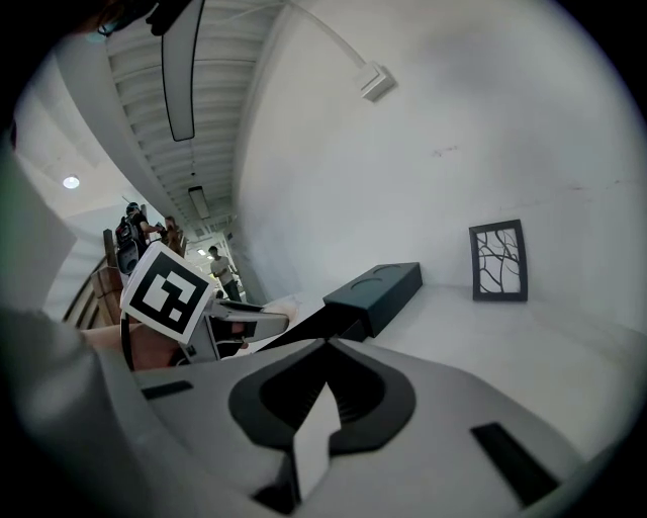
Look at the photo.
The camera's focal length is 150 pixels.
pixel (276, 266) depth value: 1.47 meters
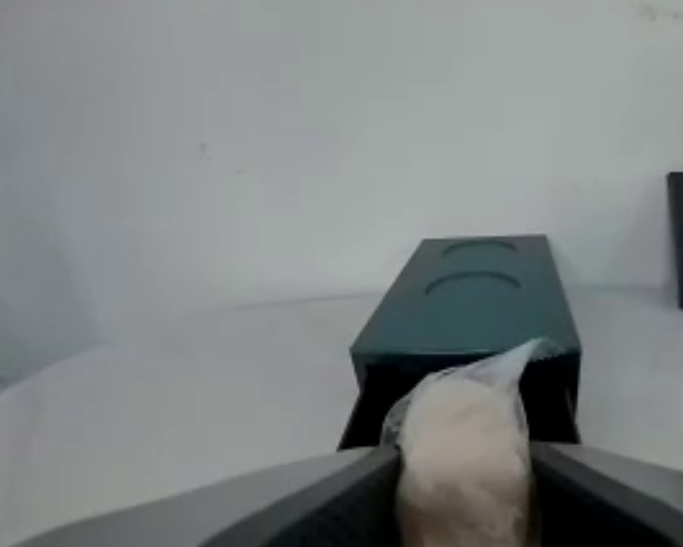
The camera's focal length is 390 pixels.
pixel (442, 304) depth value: 0.29 meters
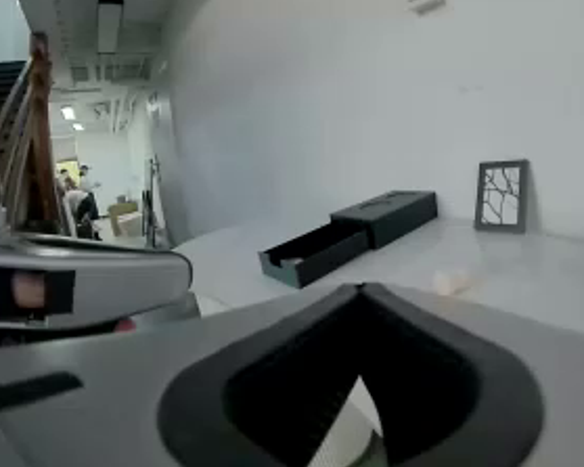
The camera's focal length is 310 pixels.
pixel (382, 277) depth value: 0.56 meters
